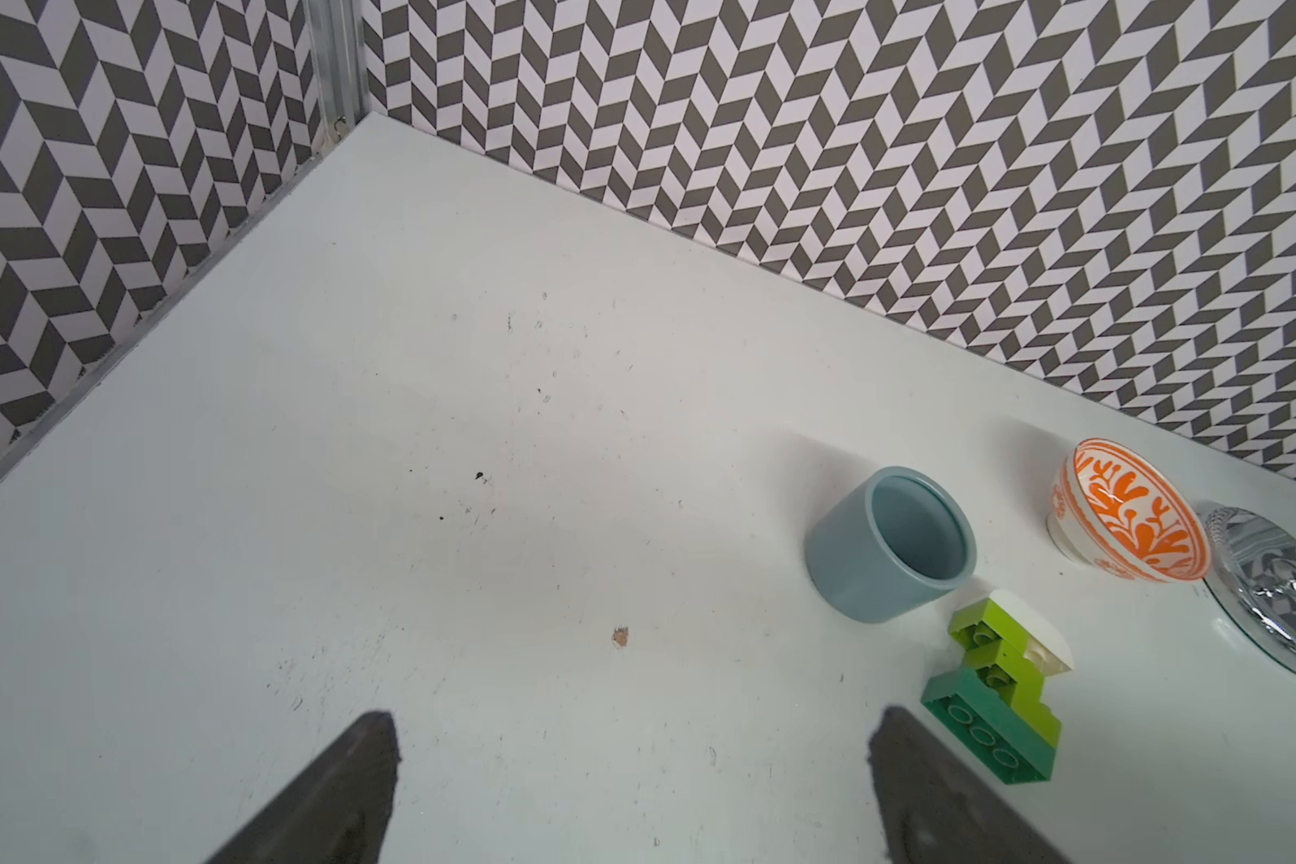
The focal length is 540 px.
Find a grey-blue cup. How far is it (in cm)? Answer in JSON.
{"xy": [870, 585], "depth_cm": 33.1}
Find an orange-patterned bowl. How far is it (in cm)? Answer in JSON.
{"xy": [1141, 524], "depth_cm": 45.3}
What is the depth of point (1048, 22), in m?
0.401
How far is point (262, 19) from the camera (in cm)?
41.5
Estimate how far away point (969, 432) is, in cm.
51.8
